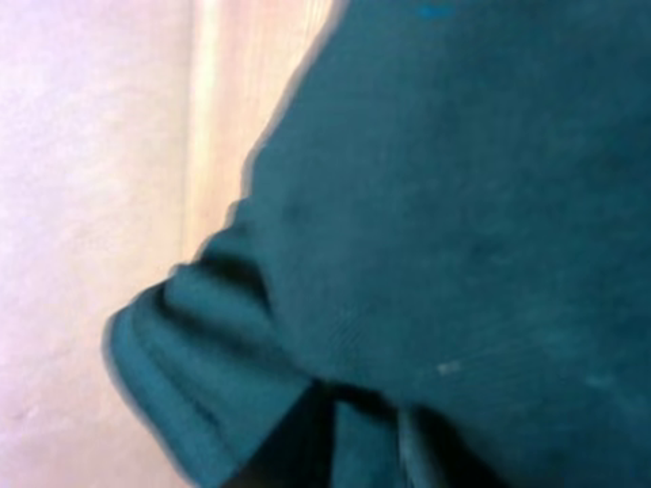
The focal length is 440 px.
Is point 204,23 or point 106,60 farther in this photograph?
point 106,60

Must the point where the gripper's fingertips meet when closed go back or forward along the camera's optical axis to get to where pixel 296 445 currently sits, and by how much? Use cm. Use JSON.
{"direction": "back", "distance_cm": 2.8}

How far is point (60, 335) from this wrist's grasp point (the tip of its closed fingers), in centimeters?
63.3

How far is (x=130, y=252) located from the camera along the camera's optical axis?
23.22 inches

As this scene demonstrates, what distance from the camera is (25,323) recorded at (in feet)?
1.906

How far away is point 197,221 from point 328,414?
1.482 feet

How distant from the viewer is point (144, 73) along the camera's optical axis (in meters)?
0.484

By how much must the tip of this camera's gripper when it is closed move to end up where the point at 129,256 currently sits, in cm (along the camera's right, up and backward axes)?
(-26.0, 1.8, -49.8)

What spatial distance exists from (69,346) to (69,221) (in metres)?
0.194

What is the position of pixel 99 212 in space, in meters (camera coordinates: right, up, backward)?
(-0.265, 0.038, -0.544)

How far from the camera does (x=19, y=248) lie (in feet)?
1.736

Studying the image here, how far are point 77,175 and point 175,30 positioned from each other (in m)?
0.193

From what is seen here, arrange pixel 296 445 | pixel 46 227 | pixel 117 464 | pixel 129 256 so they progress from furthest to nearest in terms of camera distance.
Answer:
pixel 117 464 > pixel 129 256 > pixel 46 227 > pixel 296 445

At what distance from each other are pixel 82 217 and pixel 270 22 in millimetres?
359

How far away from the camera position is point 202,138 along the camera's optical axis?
0.465 m

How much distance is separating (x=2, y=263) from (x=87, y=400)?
267mm

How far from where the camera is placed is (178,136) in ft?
1.753

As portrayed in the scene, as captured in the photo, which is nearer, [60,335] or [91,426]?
[60,335]

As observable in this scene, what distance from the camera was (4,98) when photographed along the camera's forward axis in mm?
447

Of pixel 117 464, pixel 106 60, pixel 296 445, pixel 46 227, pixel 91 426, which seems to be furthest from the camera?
pixel 117 464

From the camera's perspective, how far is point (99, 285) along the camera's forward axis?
1.957 feet

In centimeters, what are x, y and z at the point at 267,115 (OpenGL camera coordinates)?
(-4.1, 9.3, -32.3)

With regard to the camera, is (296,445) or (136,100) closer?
(296,445)

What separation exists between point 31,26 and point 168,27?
0.387ft

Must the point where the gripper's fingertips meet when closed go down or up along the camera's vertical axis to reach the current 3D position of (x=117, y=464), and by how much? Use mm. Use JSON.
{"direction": "down", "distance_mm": 350}

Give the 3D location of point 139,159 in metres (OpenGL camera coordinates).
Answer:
(-0.215, 0.099, -0.530)

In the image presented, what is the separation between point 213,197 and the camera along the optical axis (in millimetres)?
451
